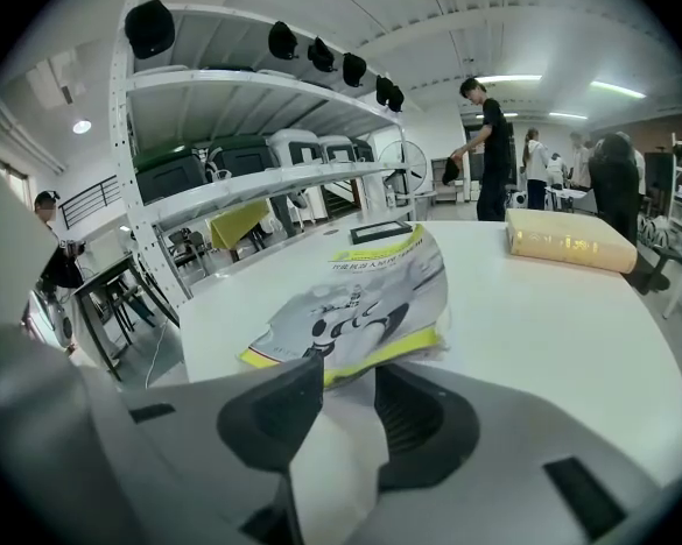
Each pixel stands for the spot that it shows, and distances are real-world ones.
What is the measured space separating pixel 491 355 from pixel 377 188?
2.244m

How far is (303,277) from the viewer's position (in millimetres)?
332

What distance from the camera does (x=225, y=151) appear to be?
0.569 m

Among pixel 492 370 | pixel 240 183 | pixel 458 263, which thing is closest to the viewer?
pixel 492 370

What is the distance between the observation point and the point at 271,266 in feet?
1.516

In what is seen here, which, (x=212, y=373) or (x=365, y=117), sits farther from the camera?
(x=365, y=117)

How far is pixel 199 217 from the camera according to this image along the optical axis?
823 mm

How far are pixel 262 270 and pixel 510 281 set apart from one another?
0.502m

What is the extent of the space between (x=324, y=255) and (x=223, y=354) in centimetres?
29.1

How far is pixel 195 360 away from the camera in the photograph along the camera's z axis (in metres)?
0.190

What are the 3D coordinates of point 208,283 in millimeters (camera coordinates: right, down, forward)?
(-751, 64, 865)

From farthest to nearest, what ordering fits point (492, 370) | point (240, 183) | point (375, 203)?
1. point (375, 203)
2. point (240, 183)
3. point (492, 370)

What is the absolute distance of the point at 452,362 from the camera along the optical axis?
0.119 m

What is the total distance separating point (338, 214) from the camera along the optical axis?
14.982 ft

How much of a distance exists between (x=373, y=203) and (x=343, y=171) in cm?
133.0

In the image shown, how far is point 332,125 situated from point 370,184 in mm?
928

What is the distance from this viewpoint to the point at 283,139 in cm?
75.6

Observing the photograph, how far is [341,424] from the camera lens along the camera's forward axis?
10.1cm

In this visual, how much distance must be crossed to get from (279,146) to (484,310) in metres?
1.019

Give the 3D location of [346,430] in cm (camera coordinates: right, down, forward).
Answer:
(0.3, 10.7, 9.6)

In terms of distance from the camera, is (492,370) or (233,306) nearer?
(492,370)

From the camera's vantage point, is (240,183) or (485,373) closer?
(485,373)

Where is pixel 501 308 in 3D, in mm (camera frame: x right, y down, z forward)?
(172, 39, 147)
